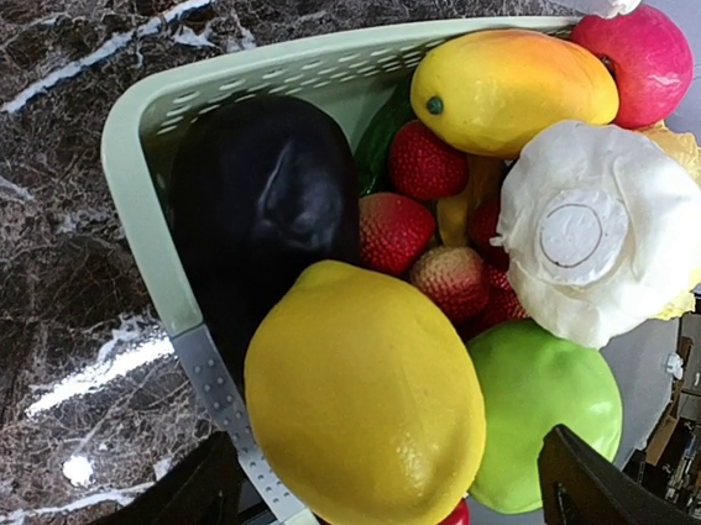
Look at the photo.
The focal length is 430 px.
**Question:** Q: lateral offset of the pink fruit at (645, 50) from the end effector's fingertips.
**Answer:** right by 13.4 centimeters

**Question:** relative position of the lemon at (365, 398) wrt fingertips in gripper coords
**Answer:** left by 0.6 centimeters, up by 1.7 centimeters, forward by 0.3 centimeters

**Question:** Give me the range from the camera to the pink fruit at (645, 50).
**Answer:** around 17.7 centimeters

